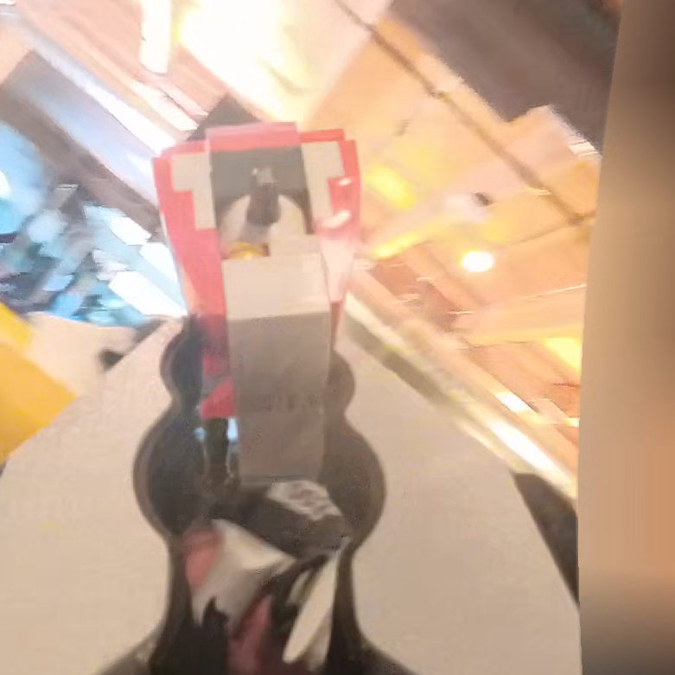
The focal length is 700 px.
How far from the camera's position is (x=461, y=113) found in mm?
4476

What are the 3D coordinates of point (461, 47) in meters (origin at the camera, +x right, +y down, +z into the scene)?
(0.435, -1.042, 2.742)

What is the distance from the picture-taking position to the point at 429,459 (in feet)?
0.319

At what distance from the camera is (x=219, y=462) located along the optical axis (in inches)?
5.85

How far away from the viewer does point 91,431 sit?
98mm

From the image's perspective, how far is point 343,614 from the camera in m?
0.072

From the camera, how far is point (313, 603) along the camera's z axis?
23.9cm

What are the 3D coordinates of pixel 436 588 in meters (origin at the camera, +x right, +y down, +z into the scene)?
(0.011, 0.028, 0.077)

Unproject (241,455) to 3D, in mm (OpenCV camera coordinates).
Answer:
(-19, 24, 131)

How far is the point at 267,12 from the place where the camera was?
4.904m

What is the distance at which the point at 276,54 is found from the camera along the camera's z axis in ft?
16.906

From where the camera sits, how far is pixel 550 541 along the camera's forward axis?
8.5cm
